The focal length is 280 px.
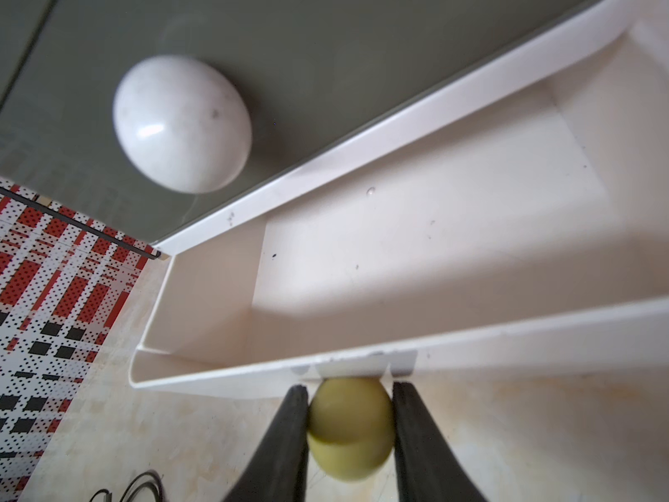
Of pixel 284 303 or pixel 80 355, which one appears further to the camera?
pixel 80 355

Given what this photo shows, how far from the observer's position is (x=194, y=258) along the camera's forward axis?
16.4 centimetres

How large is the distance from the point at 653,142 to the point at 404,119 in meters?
0.062

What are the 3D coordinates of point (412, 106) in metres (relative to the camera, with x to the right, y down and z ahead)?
(0.022, -0.038, 0.077)

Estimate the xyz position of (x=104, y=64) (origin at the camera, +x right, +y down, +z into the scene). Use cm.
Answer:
(-6.0, -4.6, 7.6)

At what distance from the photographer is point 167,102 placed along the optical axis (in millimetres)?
63

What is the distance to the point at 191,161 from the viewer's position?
0.225ft

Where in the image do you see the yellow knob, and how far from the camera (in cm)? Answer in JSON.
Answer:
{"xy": [351, 429], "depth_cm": 8.4}

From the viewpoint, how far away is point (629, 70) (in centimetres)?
6.8

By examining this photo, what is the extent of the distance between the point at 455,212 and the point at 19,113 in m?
0.157

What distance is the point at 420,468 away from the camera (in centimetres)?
6.5

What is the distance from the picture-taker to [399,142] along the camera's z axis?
0.281 feet

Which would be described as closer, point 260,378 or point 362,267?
point 260,378

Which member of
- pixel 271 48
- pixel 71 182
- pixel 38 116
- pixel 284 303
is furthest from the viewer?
pixel 284 303

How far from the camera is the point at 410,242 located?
0.433 feet

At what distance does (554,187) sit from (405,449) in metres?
0.102

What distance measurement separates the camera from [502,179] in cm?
11.7

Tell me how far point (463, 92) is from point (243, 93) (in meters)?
0.059
